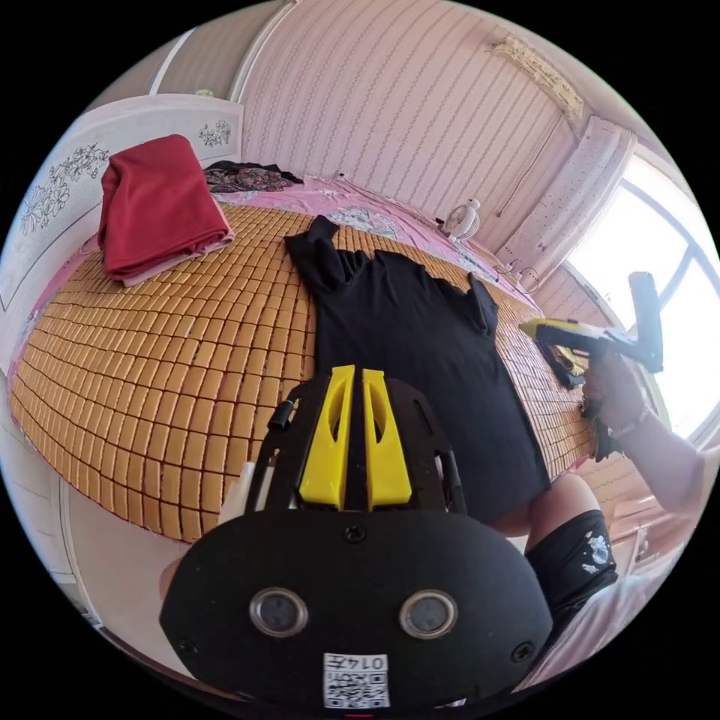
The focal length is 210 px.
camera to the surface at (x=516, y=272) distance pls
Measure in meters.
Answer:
around 1.084 m
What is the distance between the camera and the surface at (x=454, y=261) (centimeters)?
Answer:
around 82.3 cm
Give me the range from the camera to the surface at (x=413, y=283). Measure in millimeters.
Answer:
around 504 mm
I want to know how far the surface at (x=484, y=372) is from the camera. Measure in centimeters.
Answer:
around 39.3 cm
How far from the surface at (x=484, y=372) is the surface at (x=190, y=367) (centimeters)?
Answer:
around 49.4 cm
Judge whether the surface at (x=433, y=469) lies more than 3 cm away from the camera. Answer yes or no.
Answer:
yes
